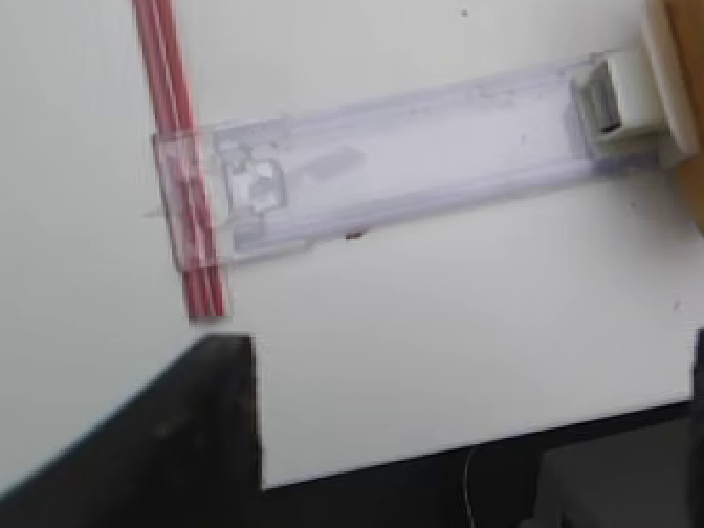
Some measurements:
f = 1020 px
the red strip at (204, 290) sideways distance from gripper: Left by 2.9 in.
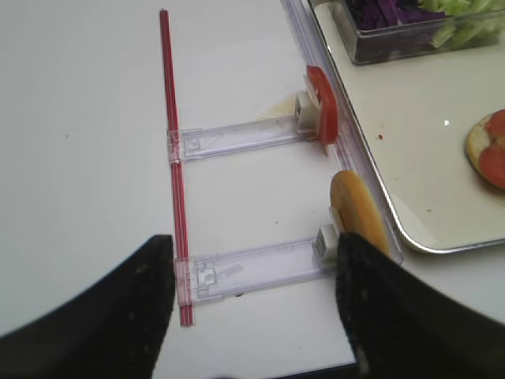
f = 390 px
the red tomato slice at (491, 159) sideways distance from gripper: Right by 8.5 in.
